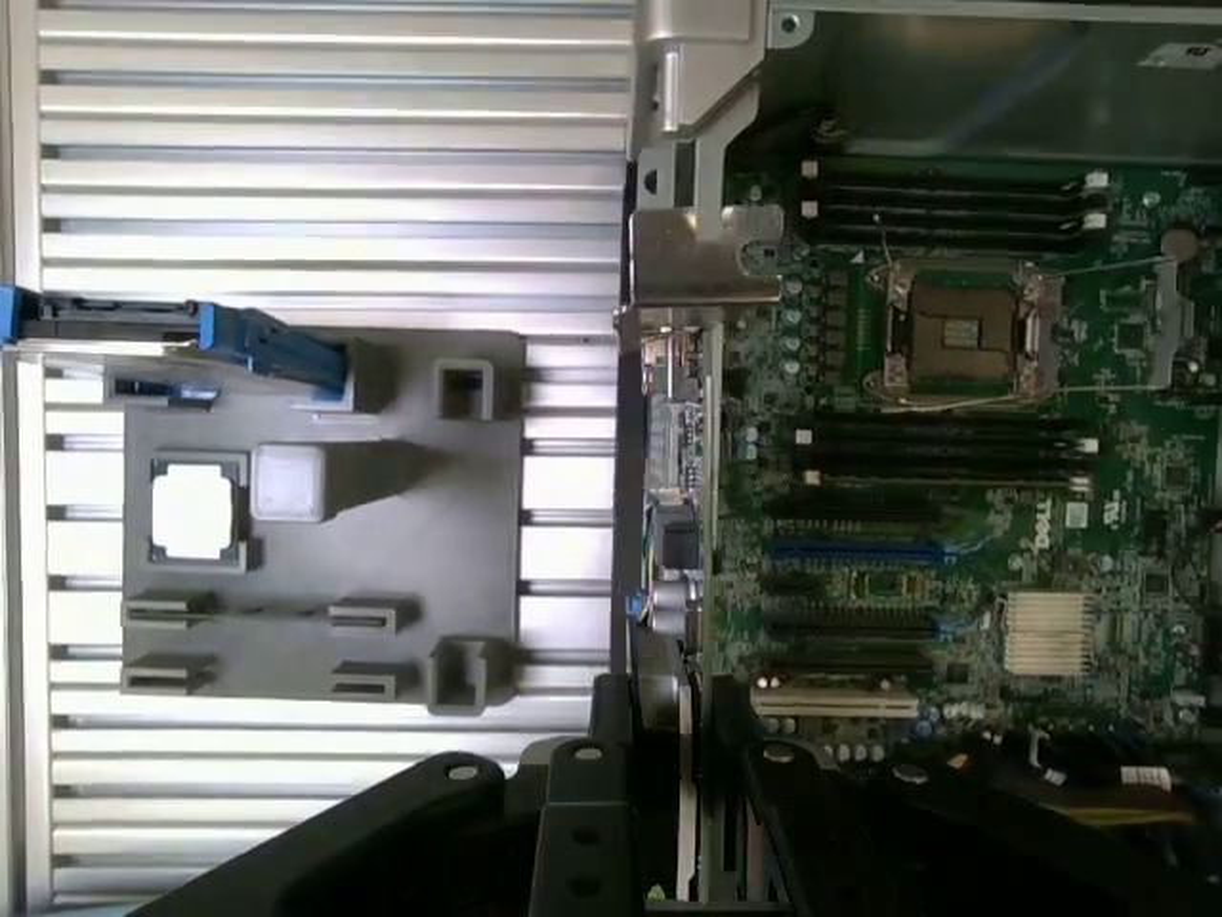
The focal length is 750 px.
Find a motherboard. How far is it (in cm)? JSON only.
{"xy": [965, 516], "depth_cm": 39.9}
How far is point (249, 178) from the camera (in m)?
0.414
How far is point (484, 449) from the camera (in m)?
0.415
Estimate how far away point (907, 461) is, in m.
0.395
